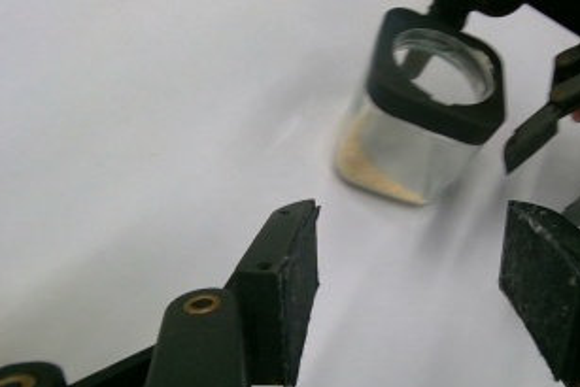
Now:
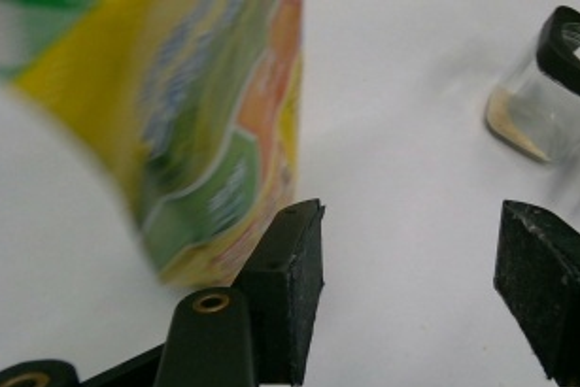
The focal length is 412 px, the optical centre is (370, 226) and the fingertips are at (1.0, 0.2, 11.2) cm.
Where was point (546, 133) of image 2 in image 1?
[418, 167]
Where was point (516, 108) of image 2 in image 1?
[373, 145]
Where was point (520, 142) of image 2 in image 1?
[384, 189]
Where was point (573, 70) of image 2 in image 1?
[415, 107]
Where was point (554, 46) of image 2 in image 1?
[385, 79]
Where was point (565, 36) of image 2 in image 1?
[407, 49]
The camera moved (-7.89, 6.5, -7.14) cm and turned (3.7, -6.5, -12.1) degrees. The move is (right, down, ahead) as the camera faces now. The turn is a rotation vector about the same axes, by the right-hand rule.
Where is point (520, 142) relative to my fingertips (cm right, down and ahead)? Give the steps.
Match in image 1: (384, 189)
Lens distortion: small
With the camera's turn undone = (384, 189) rotated by (-3.7, 6.5, 12.1) degrees = (435, 224)
Parallax in x = 435 - 520 = -85 px
Pixels from centre = 435 - 370 = 65 px
Depth = (focal length · move right - pixels from centre · move ahead) / parallax = (412 · (-7.89) - 65 · (-7.14)) / (-85) = (-3250.68 - (-464.1)) / (-85) = -2786.58 / (-85) = 32.8 cm
Right of the camera = (x - centre x) · depth / focal length = (520 - 370) · 32.8 / 412 = 11.9 cm
Down from the camera = (y - centre y) · depth / focal length = (142 - 226) · 32.8 / 412 = -6.7 cm
From the fingertips = (right, down, depth) - fingertips = (11.9, -6.7, 32.8) - (1.0, 0.2, 11.2) = (10.9, -6.9, 21.6) cm
Between the fingers? no
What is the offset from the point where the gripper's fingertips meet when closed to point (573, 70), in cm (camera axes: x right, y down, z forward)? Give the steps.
Match in image 1: (415, 107)
Lens distortion: small
With the camera's turn undone = (415, 107) rotated by (-3.7, 6.5, 12.1) degrees = (483, 150)
Parallax in x = 483 - 573 = -90 px
Pixels from centre = 483 - 370 = 113 px
Depth = (focal length · move right - pixels from centre · move ahead) / parallax = (412 · (-7.89) - 113 · (-7.14)) / (-90) = (-3250.68 - (-806.82)) / (-90) = -2443.86 / (-90) = 27.2 cm
Right of the camera ≈ 13.5 cm
Down from the camera ≈ -10.4 cm
From the fingertips = (right, down, depth) - fingertips = (13.5, -10.4, 27.2) - (1.0, 0.2, 11.2) = (12.5, -10.6, 16.0) cm
Between the fingers? no
